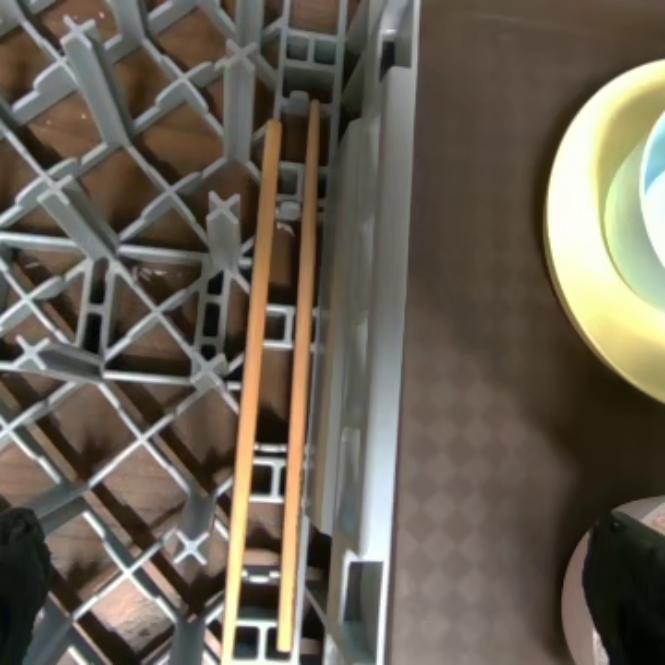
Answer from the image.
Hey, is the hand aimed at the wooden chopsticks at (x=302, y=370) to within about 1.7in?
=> No.
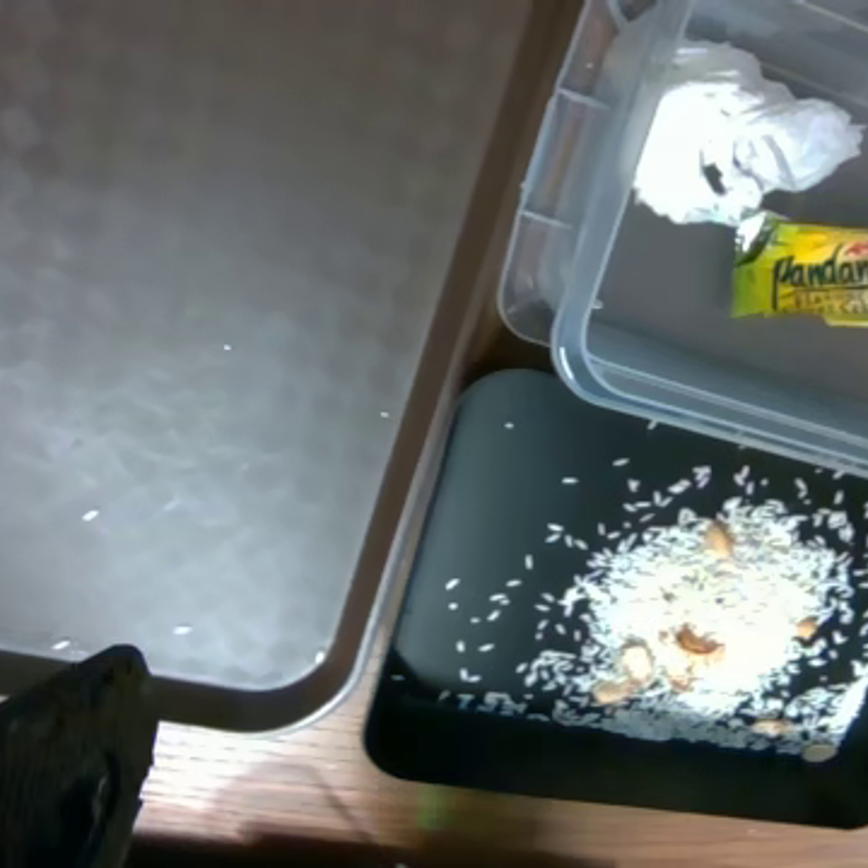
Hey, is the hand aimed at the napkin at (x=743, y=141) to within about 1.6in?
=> No.
